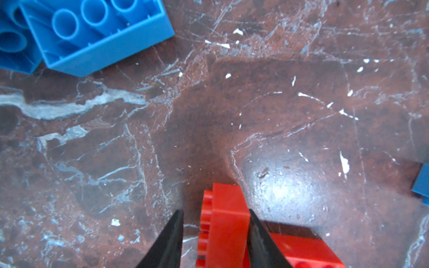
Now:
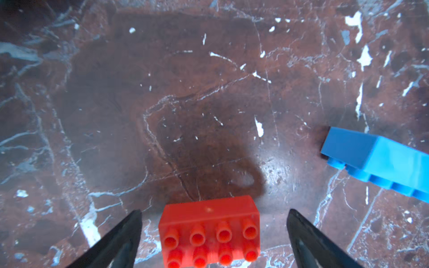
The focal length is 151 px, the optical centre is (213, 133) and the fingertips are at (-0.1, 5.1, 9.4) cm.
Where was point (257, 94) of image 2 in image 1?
[344, 131]
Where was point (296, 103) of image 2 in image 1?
[384, 139]
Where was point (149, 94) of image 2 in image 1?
[238, 132]
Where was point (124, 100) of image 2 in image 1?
[215, 138]
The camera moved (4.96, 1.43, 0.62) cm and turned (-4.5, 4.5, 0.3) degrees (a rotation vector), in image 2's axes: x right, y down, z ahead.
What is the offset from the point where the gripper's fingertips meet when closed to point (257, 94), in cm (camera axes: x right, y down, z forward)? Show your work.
In image 1: (344, 131)
Lens distortion: small
With the camera's turn undone = (344, 131) rotated by (4.5, -4.5, -0.3) degrees = (325, 119)
Disparity in x = 325 - 257 = 68 px
Pixels from centre = 325 - 213 = 112 px
Depth = (focal length * move right - pixels from centre * move ahead) / disparity = (151 * 4.96 - 112 * 0.62) / 68 = (748.96 - 69.44) / 68 = 679.52 / 68 = 10.0 cm
Right of the camera: about 2.9 cm
Down from the camera: about -2.4 cm
From the fingertips = (right, down, depth) - fingertips = (2.9, -2.4, 10.0) - (-0.1, 5.1, 9.4) = (3.0, -7.5, 0.6) cm
Between the fingers? no
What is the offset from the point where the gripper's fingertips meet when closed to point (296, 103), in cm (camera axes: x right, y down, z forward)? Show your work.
In image 1: (384, 139)
Lens distortion: small
With the camera's turn undone = (384, 139) rotated by (4.5, -4.5, -0.3) degrees = (359, 126)
Disparity in x = 359 - 296 = 63 px
Pixels from centre = 359 - 213 = 146 px
Depth = (focal length * move right - pixels from centre * move ahead) / disparity = (151 * 4.96 - 146 * 0.62) / 63 = (748.96 - 90.52) / 63 = 658.44 / 63 = 10.5 cm
Right of the camera: about 5.8 cm
Down from the camera: about -1.9 cm
From the fingertips = (right, down, depth) - fingertips = (5.8, -1.9, 10.5) - (-0.1, 5.1, 9.4) = (5.9, -7.0, 1.1) cm
Between the fingers? no
